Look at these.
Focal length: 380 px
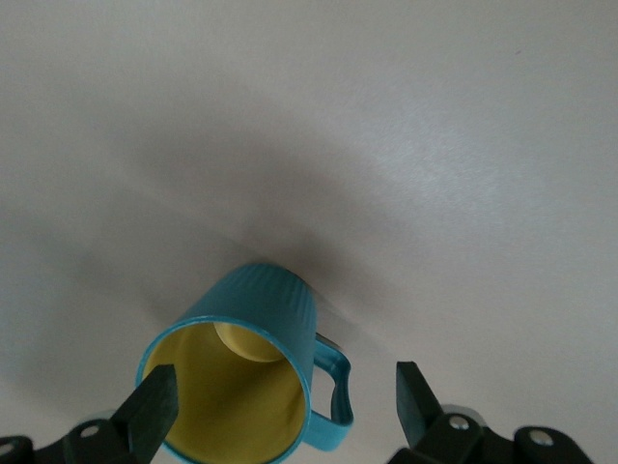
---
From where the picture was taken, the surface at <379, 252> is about 23.9 cm away.
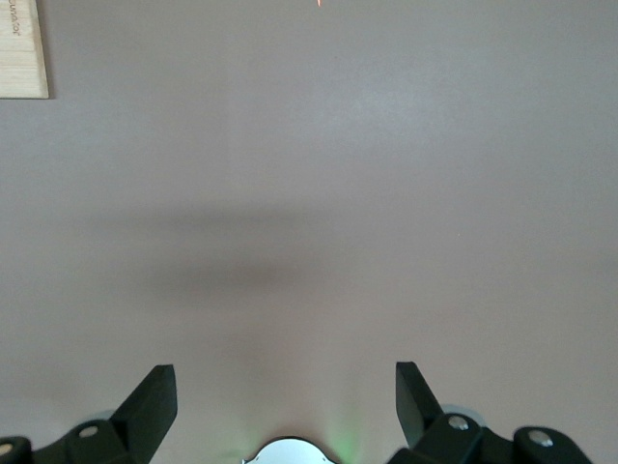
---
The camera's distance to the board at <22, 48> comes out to 56.2 cm.
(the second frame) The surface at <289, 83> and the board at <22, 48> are 40.7 cm apart.
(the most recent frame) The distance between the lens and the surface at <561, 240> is 60.4 cm.
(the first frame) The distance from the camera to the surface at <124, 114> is 23.4 cm.
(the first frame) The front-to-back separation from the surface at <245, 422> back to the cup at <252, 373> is 3.9 cm.
